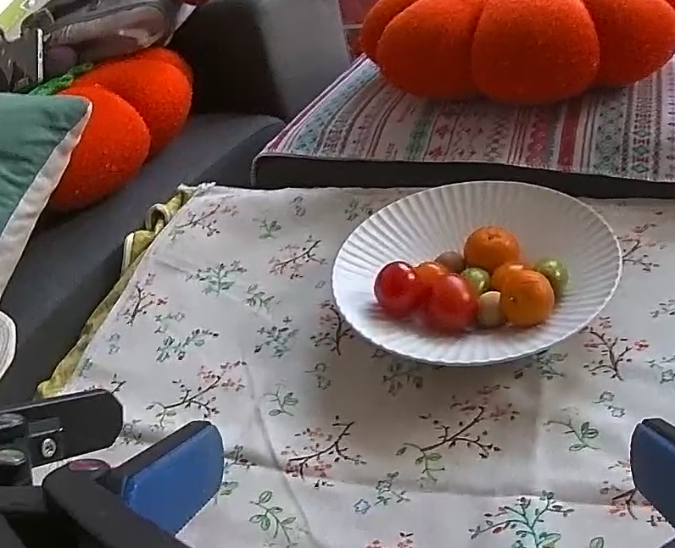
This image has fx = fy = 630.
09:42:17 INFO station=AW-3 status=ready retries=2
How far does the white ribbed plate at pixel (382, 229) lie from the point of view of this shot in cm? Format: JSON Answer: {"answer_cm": 51.5}
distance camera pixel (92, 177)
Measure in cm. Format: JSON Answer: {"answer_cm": 62.5}
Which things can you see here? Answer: There is a plate of small fruits and tomatoes, a floral cloth, orange plush pumpkins, a green cushion, dark seating and parts of a gripper.
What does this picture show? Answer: A white ribbed plate of small round fruits and tomatoes sits on a flowery cloth, with gripper jaws at the lower edges and orange pumpkin-shaped cushions behind.
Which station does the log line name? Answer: The log line names station AW-3.
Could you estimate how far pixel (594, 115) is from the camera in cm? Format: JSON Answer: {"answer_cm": 55.1}
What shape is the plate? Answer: Round with a ribbed rim
